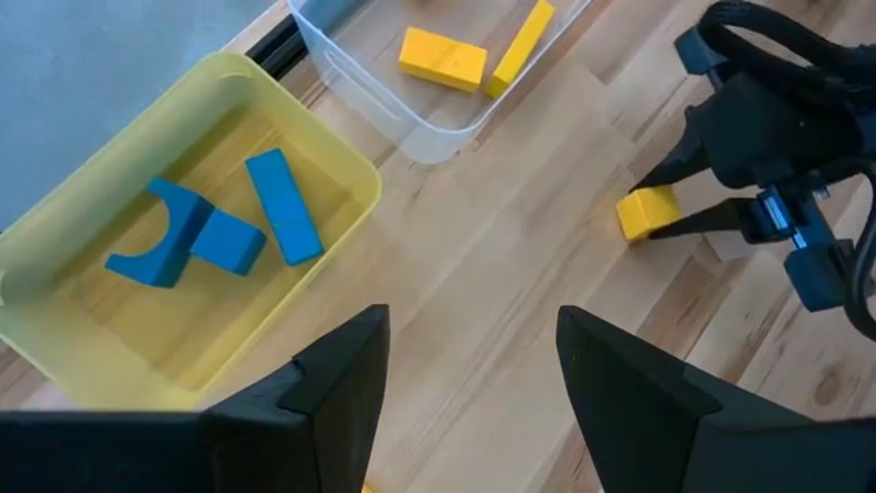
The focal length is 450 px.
### Distance from the end of the fingers to the yellow bar at pixel (442,60), please.
approximately 25.8 centimeters

### How far laterally do the gripper fingers have to travel to be aligned with the yellow bin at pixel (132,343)?
20.5 centimeters to the left

### Give the horizontal offset in the image from the fingertips to the blue block at pixel (278,192).
11.5 centimeters to the left

### Along the approach direction, how far is the yellow bin past the fingertips?
approximately 14.2 centimeters

